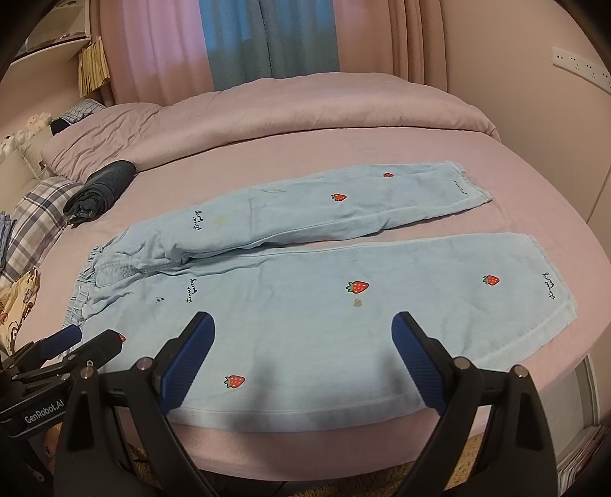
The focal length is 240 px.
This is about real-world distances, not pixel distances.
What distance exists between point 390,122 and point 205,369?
2.113 ft

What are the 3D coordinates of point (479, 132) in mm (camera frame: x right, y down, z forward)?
(533, -360, 502)

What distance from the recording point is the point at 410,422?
0.416 ft

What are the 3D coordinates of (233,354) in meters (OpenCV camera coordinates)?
(-0.064, 0.092, 0.181)

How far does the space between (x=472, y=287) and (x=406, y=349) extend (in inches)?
6.28

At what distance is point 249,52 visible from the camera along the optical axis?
0.90 metres

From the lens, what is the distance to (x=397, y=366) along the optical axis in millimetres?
157

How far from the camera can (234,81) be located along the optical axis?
1.01 m

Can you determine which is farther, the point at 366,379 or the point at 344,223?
the point at 344,223

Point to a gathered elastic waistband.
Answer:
[81,290]

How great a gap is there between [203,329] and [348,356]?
4.73 inches

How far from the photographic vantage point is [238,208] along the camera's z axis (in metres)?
0.28

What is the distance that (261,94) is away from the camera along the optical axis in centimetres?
77.8

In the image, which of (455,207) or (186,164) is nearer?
(455,207)

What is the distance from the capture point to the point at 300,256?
253 mm

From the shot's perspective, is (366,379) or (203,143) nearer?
(366,379)

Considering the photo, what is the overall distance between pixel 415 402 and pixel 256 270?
200mm

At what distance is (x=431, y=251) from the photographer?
0.23 meters
